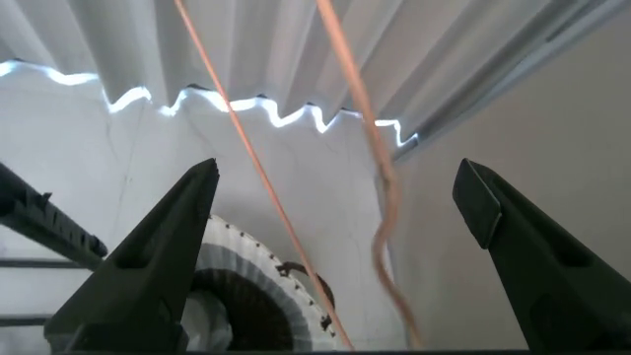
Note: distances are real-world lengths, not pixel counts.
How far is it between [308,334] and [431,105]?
1002 millimetres

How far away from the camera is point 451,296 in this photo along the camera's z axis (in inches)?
37.40

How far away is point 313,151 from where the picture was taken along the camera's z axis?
130.0 cm

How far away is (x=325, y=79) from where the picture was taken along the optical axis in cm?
116.6

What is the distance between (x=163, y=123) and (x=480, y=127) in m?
1.05

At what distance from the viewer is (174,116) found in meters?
1.16

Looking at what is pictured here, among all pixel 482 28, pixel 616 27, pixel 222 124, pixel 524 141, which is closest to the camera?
pixel 616 27

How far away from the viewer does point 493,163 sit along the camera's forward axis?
0.87 m

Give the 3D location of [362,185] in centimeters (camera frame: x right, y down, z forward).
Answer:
(20.2, 2.7, 130.8)

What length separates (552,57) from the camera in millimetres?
763

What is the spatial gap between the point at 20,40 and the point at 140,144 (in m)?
0.45

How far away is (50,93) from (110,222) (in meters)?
0.51

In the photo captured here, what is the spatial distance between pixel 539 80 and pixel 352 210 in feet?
2.37

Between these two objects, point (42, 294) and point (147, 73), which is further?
point (147, 73)

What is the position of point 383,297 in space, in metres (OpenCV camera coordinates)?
(0.252, 0.422, 1.142)

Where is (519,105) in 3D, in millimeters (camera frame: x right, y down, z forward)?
(540, -195, 827)

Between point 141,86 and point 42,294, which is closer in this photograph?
point 42,294

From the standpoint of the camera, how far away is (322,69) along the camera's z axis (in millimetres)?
1115

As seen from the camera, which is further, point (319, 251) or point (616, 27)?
point (319, 251)

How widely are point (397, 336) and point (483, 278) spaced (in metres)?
0.40

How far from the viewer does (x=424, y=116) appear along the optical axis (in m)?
1.36

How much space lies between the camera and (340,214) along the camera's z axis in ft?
4.02

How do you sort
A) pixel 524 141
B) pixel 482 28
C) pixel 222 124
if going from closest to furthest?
1. pixel 524 141
2. pixel 482 28
3. pixel 222 124
